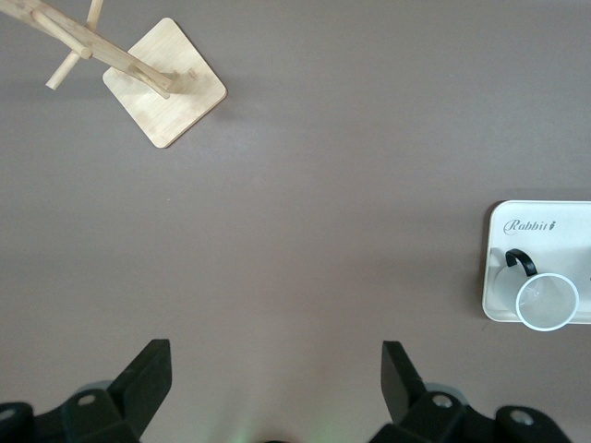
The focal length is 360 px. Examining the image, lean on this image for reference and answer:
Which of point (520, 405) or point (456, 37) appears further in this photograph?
point (520, 405)

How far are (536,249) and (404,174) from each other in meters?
0.271

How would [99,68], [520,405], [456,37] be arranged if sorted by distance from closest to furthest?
1. [456,37]
2. [99,68]
3. [520,405]

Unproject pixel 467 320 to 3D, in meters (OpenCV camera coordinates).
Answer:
(0.312, 0.176, 0.657)

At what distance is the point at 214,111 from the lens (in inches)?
24.49

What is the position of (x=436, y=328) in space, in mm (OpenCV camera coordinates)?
(256, 191, 662)

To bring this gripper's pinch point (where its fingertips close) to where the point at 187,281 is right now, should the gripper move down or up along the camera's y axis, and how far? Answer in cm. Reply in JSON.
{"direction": "down", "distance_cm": 4.4}

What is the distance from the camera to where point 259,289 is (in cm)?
66.7

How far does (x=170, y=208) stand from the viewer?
0.652 m

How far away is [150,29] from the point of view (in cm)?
60.8

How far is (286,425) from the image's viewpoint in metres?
0.707

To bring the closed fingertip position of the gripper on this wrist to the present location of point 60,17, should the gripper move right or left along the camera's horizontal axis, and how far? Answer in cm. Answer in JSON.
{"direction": "left", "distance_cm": 21.7}

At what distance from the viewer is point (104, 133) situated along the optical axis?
0.638 meters

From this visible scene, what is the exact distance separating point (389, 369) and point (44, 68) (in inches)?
30.12

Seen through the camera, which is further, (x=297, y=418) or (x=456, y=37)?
(x=297, y=418)

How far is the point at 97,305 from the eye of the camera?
68.9cm

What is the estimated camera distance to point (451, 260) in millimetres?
641

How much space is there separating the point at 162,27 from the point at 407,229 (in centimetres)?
54.4

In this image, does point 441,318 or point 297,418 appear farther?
point 297,418

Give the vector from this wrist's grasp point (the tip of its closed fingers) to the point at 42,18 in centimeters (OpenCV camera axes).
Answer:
(-21.8, -24.6, 15.3)

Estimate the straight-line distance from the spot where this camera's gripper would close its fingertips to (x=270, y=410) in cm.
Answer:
62.1

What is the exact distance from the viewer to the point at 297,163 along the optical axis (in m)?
0.628

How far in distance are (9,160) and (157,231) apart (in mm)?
302

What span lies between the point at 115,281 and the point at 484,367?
717 millimetres

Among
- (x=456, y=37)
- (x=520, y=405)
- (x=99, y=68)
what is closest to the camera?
(x=456, y=37)

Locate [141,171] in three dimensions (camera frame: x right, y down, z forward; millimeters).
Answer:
(-283, -98, 645)

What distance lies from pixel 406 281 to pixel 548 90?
39.8cm
